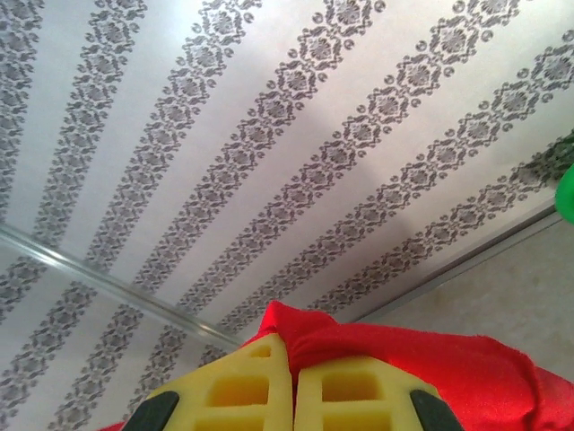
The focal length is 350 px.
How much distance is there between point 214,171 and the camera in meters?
0.683

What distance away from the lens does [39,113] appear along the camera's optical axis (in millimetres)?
653

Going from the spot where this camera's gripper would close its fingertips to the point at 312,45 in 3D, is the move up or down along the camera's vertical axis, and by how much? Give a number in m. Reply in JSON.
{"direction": "up", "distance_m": 0.285}

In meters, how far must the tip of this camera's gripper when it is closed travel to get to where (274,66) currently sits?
0.515

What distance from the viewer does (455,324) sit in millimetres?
639

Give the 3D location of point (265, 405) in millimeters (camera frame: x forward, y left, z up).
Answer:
(60, 4, -32)

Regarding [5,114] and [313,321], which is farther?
[5,114]

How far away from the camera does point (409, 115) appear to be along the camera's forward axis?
55.0cm

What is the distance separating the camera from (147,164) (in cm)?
69.6

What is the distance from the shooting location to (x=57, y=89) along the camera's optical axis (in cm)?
61.6

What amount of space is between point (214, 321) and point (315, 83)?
0.755 metres

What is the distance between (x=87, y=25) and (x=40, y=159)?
0.327 m

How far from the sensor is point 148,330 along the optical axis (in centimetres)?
96.4

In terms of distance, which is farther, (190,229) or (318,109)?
(190,229)

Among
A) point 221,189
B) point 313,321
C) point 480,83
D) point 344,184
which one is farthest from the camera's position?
point 221,189

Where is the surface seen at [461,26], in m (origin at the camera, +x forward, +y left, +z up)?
(0.458, -0.229, 0.253)

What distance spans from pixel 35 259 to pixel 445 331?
0.973 metres

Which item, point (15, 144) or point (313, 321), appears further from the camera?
point (15, 144)

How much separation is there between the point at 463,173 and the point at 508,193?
0.092 meters

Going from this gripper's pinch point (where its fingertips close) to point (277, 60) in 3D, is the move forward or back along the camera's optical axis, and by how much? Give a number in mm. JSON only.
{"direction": "forward", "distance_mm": 434}

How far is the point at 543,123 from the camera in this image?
0.524 metres

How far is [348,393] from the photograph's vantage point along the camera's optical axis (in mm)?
72

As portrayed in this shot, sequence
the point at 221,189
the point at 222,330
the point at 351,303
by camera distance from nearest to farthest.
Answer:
the point at 221,189 → the point at 351,303 → the point at 222,330

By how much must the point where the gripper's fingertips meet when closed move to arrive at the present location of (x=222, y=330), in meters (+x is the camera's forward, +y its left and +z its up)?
(0.973, 0.195, -0.302)

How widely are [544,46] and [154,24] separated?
0.543 m

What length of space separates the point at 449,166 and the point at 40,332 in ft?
3.110

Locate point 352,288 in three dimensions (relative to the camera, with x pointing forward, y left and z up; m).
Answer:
(0.845, -0.157, -0.166)
